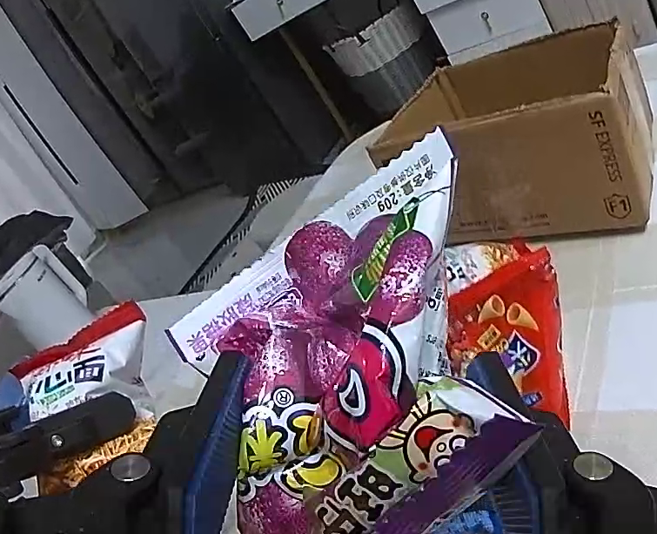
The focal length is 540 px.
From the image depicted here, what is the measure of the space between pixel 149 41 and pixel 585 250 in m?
2.382

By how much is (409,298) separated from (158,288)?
8.268 ft

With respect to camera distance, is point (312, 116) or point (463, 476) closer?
point (463, 476)

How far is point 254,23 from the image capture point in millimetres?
1929

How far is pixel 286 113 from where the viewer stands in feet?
7.412

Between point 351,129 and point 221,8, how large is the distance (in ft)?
2.583

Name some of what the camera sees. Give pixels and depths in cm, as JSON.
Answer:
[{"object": "purple candy bag", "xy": [344, 415], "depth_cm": 10.6}]

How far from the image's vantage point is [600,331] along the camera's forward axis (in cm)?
32.1

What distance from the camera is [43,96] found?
3014 millimetres

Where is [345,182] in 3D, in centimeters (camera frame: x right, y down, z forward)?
(2.2, -11.3, 71.1)

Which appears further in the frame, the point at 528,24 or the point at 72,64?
the point at 72,64

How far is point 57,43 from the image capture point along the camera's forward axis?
261.4cm

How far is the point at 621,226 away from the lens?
365mm

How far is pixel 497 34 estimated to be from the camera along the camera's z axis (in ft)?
5.188

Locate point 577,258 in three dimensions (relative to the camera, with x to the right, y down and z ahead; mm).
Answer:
(191, -5, 381)

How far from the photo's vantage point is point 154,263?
9.077ft

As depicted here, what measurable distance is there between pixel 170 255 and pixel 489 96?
240.0 centimetres

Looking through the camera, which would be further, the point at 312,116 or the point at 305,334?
the point at 312,116
